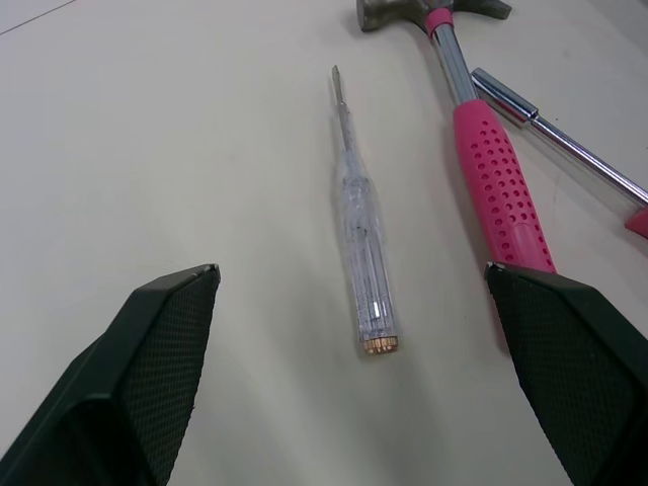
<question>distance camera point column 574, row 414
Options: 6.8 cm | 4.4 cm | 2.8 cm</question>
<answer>6.8 cm</answer>
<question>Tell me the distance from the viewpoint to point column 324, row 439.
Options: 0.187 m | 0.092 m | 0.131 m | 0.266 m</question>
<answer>0.131 m</answer>
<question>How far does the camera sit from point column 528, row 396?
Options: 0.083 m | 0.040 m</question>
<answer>0.083 m</answer>
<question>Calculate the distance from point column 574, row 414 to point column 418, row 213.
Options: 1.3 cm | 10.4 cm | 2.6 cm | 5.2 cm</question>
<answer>10.4 cm</answer>
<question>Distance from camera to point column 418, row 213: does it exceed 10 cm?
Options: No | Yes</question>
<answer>Yes</answer>
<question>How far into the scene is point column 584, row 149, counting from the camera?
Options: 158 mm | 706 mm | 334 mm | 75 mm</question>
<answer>158 mm</answer>
